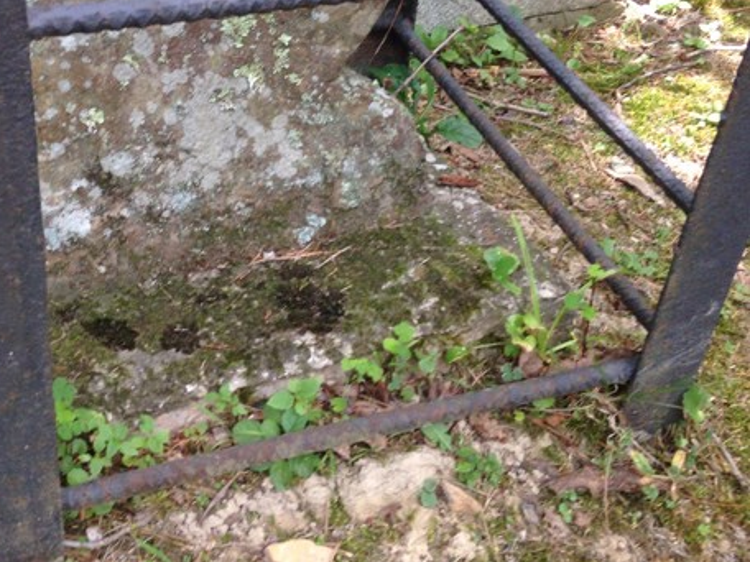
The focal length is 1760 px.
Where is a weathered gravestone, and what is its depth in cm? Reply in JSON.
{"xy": [231, 130], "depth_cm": 143.3}
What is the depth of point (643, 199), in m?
1.627
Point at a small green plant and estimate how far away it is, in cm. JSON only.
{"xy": [533, 314], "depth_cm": 134.6}
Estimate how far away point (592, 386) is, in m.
1.327
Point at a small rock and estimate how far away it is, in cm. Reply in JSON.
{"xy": [388, 483], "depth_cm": 129.7}
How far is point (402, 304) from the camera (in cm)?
137.8
